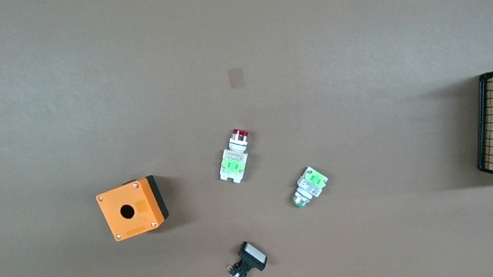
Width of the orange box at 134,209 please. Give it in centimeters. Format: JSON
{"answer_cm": 8.7}
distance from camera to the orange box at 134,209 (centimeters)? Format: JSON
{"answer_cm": 51.8}
